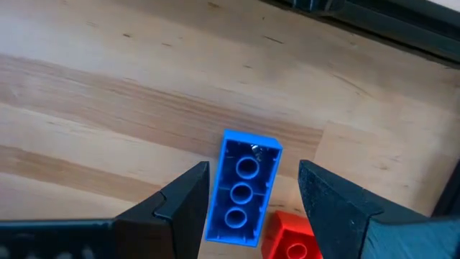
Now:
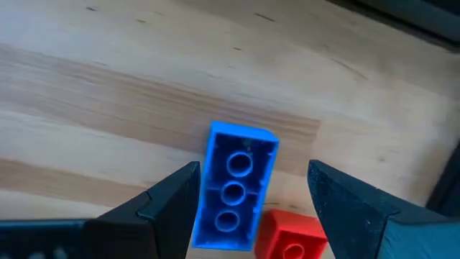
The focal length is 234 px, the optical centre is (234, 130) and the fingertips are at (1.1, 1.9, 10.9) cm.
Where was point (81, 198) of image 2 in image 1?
[112, 194]
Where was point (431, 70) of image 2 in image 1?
[430, 85]
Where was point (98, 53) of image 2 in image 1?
[130, 71]
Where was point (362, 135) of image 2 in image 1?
[364, 145]
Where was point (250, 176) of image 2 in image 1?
[256, 179]
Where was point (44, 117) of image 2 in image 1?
[86, 124]
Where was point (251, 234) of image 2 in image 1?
[257, 231]
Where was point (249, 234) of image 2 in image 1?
[255, 231]
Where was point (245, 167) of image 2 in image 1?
[252, 171]
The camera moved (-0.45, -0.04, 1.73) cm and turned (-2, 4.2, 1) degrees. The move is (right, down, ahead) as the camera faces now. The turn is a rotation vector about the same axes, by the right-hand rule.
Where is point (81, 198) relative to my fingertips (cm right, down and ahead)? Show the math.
Same point in image 1: (112, 194)
Lens distortion: small
Corrected for the turn = (112, 194) rotated by (2, -4.2, -1) degrees = (92, 190)
Parallax in x = 92 - 81 = 11 px
Pixels from centre = 92 - 234 = -142 px
Depth = (focal length × move right - pixels from centre × move ahead) / parallax = (234 × (-0.45) - (-142) × 1.73) / 11 = (-105.3 - (-245.66)) / 11 = 140.36 / 11 = 12.8 cm
Right of the camera ≈ -8.5 cm
Down from the camera ≈ 3.8 cm
Offset = (right, down, depth) - fingertips = (-8.5, 3.8, 12.8) - (1.1, 1.9, 10.9) = (-9.6, 1.9, 1.9) cm
Between the fingers? no
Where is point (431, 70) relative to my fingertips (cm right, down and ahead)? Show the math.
Same point in image 1: (430, 85)
Lens distortion: small
Corrected for the turn = (430, 85) rotated by (2, -4.2, -1) degrees = (403, 76)
Parallax in x = 403 - 431 = -28 px
Pixels from centre = 403 - 234 = 169 px
Depth = (focal length × move right - pixels from centre × move ahead) / parallax = (234 × (-0.45) - 169 × 1.73) / (-28) = (-105.3 - 292.37) / (-28) = -397.67 / (-28) = 14.2 cm
Right of the camera ≈ 12.2 cm
Down from the camera ≈ -3.7 cm
Offset = (right, down, depth) - fingertips = (12.2, -3.7, 14.2) - (1.1, 1.9, 10.9) = (11.1, -5.6, 3.3) cm
Between the fingers? no
